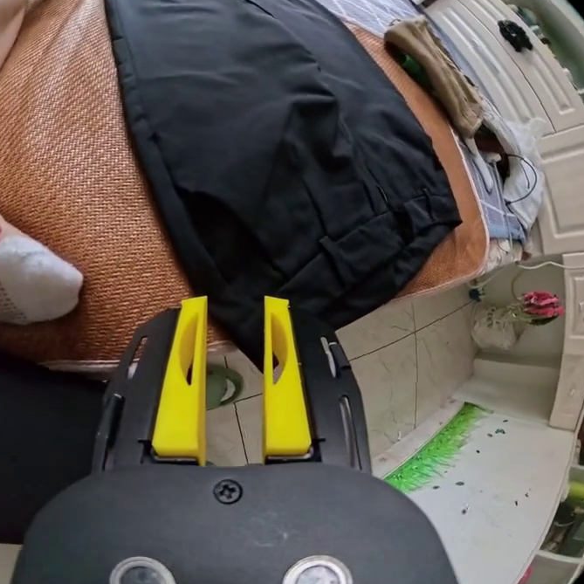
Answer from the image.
Query: How far back from the lens is the spot at pixel (368, 382)? No need to be exact.
Result: Roughly 899 millimetres.
Query: Camera-wise, the spot at pixel (446, 383) or the spot at pixel (394, 372), which is closer?
Result: The spot at pixel (394, 372) is closer to the camera.
Query: For the log: distance between the spot at pixel (246, 491) and the spot at pixel (355, 506)? No need to be exact.
Result: Estimated: 25 millimetres.
Query: In this picture, how far from the camera is the spot at pixel (463, 236)? No need to be exact.
Result: Looks like 388 millimetres.
Query: What's nearer the camera in this picture, the spot at pixel (246, 491) or the spot at pixel (436, 419)?
Result: Closer: the spot at pixel (246, 491)
